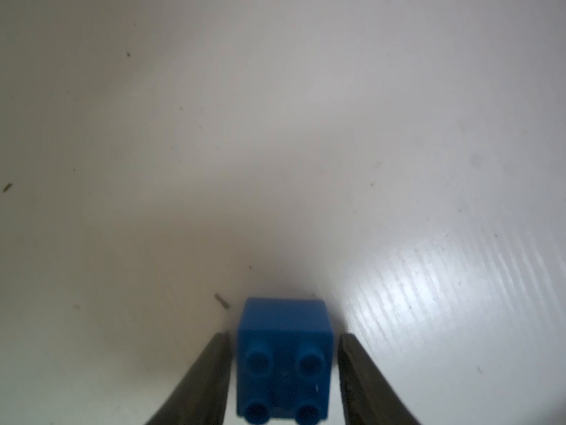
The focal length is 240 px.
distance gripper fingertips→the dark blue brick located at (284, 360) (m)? 0.020 m.
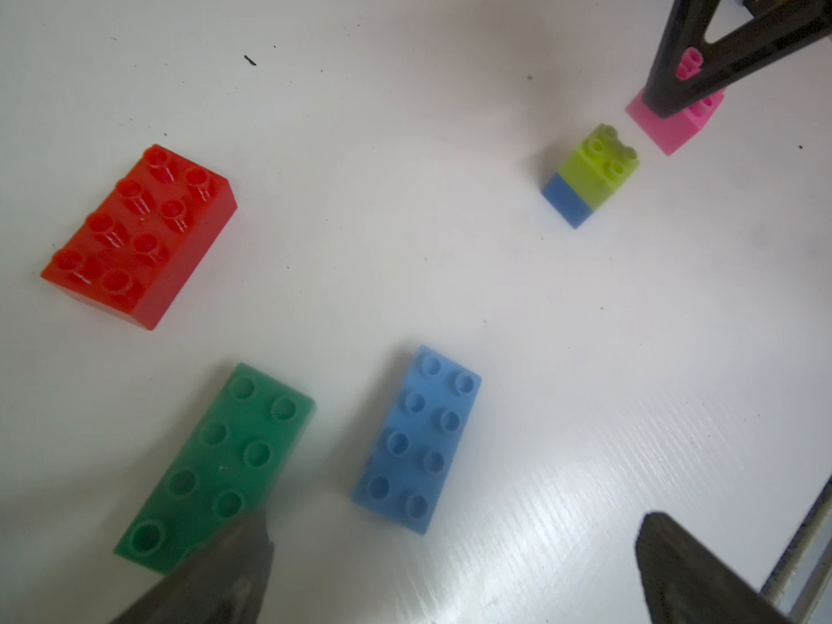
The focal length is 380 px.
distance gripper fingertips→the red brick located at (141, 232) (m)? 0.147 m.
